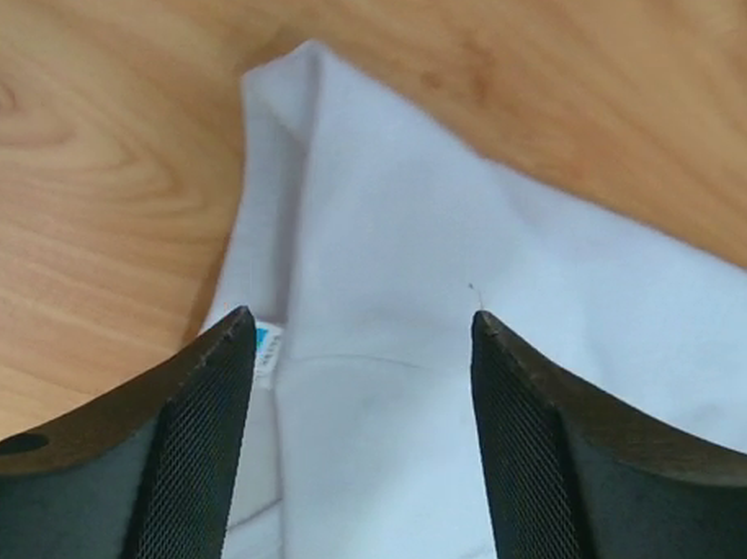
end effector lateral offset to the white cloth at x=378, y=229: 0.5 cm right
the white cloth offset from the gripper tips along pointing direction: 7.4 cm
